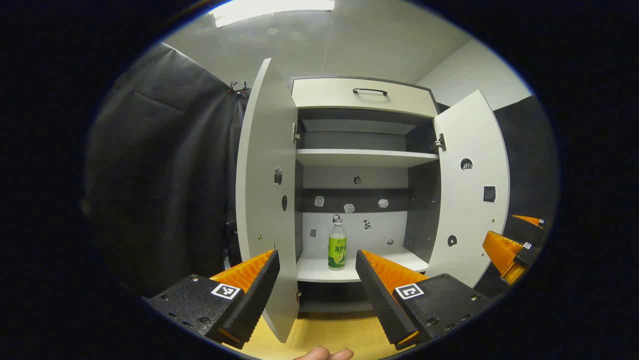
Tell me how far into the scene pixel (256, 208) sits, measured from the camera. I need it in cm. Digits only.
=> 19.7
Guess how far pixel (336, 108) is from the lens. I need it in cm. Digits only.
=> 42.6
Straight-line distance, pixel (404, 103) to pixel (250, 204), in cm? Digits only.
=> 52.7
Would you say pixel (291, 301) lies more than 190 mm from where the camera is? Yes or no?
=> Yes
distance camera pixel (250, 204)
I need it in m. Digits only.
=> 0.180
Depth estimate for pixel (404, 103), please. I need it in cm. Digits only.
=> 40.0
